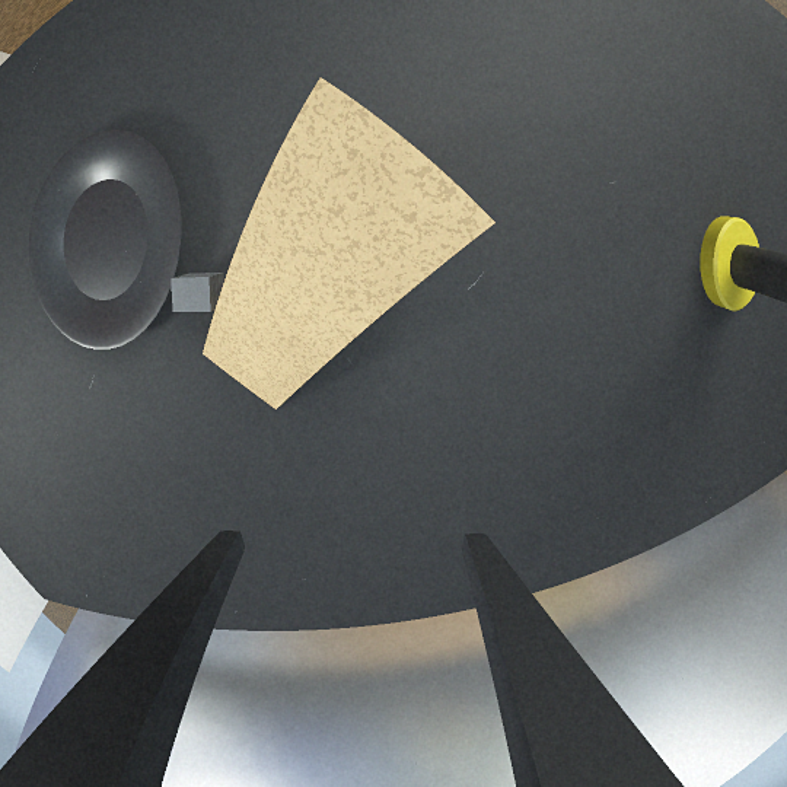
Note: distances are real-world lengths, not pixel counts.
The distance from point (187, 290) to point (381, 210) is 6 in.
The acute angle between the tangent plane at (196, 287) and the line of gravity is 90 deg.
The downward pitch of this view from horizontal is 65 deg.
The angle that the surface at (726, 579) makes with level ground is 90 deg.
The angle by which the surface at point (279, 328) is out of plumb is 53 deg.
